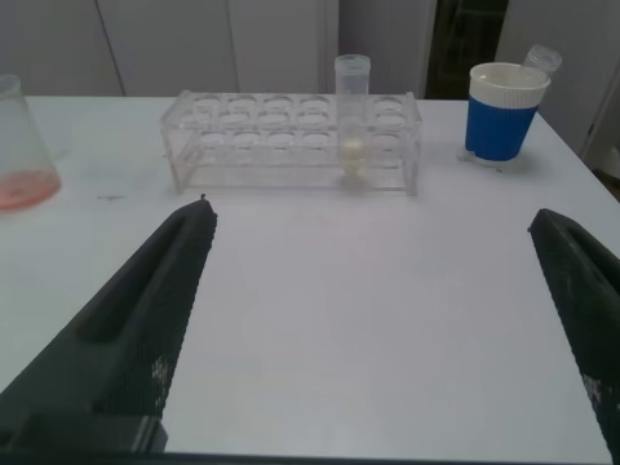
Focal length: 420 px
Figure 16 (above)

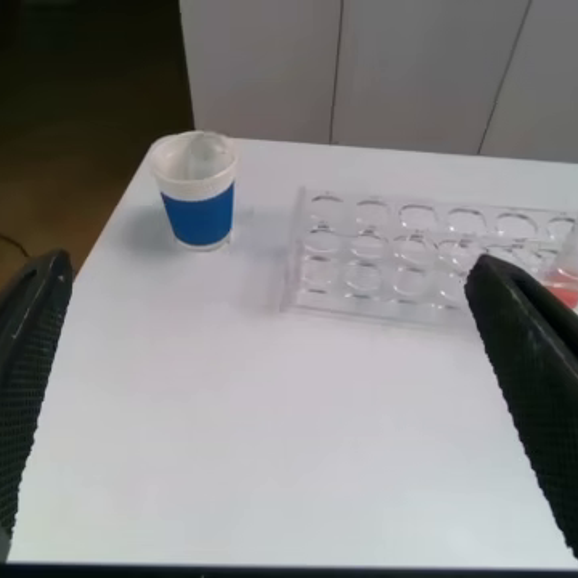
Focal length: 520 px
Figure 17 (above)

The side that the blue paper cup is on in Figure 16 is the right.
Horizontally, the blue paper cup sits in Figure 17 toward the left.
